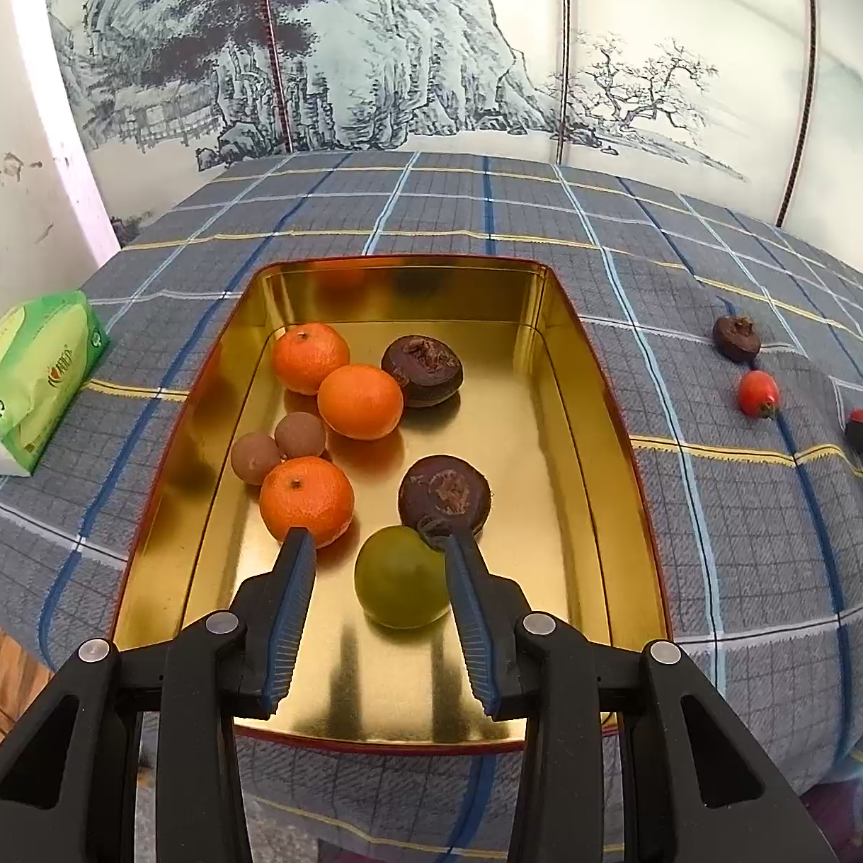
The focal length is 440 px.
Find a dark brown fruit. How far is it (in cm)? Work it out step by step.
Pixel: (425, 367)
Endpoints: (403, 336), (444, 400)
Apparent size = sqrt((444 - 403)^2 + (400 - 336)^2) = 76 px
Physical size ≈ 4.0 cm
Distance = focal length * physical size / apparent size = 440 * 4.0 / 76 = 23.2 cm
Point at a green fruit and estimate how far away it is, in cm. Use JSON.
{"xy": [401, 578], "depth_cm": 14.1}
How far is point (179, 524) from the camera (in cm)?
16.4
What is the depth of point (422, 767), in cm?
12.1
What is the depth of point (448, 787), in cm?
11.6
